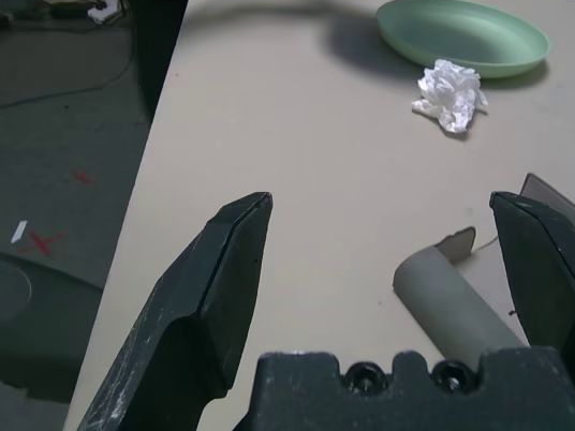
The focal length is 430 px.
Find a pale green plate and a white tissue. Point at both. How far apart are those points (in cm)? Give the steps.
Pale green plate: pixel (477, 36), depth ≈ 48.6 cm
White tissue: pixel (448, 87), depth ≈ 32.4 cm
Gap in the image plane ≈ 11.9 cm
Depth gap = 48.6 - 32.4 = 16.2 cm
Straight-line distance = sqrt(gap in the image plane^2 + depth gap^2) = sqrt(11.9^2 + 16.2^2) = 20.1 cm
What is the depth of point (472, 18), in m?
0.52
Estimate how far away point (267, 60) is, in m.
0.40
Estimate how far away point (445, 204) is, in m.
0.27
